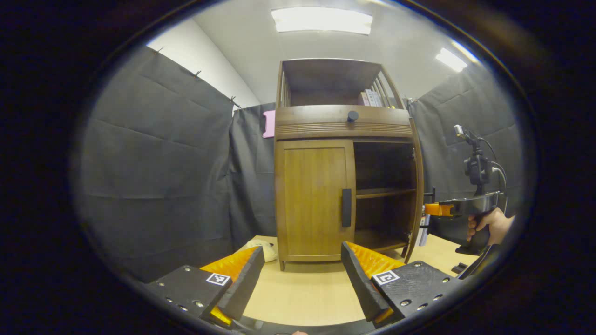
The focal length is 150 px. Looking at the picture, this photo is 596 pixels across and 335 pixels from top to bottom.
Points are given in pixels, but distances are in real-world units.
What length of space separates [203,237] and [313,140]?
1164 mm

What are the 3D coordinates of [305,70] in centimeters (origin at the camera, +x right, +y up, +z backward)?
(5.5, 69.3, -72.6)

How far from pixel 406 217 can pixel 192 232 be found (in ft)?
4.42

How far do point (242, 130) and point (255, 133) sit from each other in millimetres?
144

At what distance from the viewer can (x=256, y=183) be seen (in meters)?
1.29

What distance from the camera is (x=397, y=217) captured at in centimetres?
56.6

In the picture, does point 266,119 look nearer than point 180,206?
No

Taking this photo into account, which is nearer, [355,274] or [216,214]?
[355,274]

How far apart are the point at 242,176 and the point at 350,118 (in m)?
1.12

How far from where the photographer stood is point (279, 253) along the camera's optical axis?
46.1 cm

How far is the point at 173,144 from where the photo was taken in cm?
79.5

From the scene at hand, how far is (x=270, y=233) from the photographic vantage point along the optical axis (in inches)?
48.15

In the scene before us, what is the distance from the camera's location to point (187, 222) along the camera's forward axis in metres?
0.83

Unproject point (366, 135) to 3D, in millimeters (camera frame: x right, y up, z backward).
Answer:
(249, 137, -473)

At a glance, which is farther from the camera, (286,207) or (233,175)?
(233,175)

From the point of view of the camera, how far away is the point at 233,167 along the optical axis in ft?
4.35

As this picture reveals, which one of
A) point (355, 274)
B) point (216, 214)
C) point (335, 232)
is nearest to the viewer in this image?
point (355, 274)

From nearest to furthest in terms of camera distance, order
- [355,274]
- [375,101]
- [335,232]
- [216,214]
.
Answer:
[355,274]
[335,232]
[375,101]
[216,214]

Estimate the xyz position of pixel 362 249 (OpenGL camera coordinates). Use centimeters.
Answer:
(6.8, -9.3, -12.1)

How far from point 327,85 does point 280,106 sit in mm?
547

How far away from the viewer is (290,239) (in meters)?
0.47

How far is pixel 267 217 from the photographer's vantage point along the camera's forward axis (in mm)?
1243

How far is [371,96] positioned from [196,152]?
133.3 centimetres
